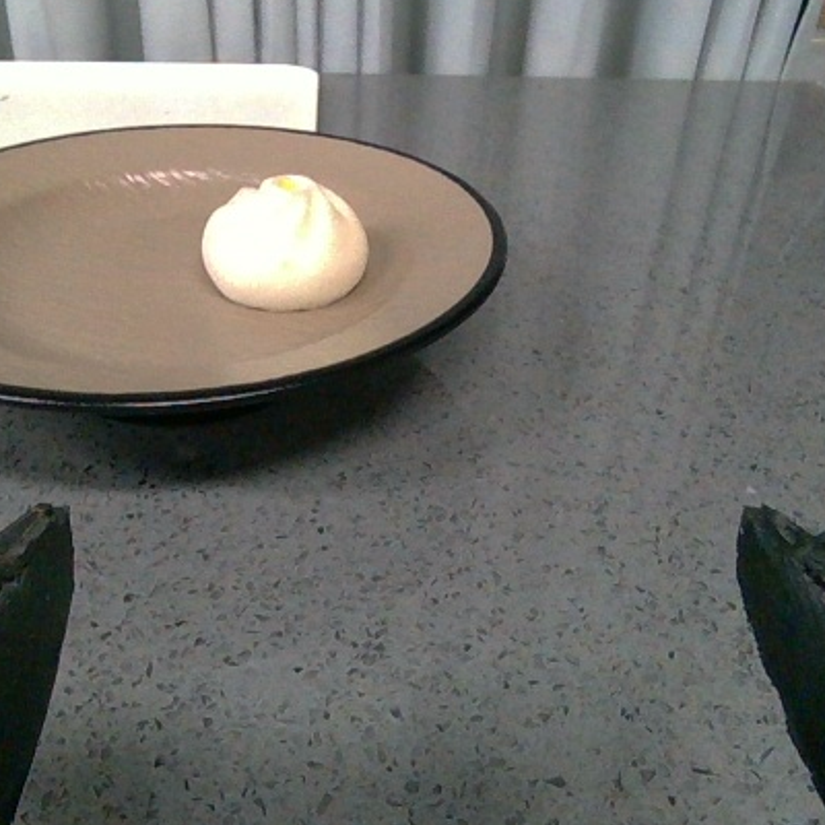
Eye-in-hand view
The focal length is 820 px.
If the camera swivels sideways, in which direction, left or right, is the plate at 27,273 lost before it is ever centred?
right
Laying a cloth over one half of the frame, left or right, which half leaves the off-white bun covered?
left
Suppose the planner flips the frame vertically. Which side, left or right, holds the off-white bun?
left
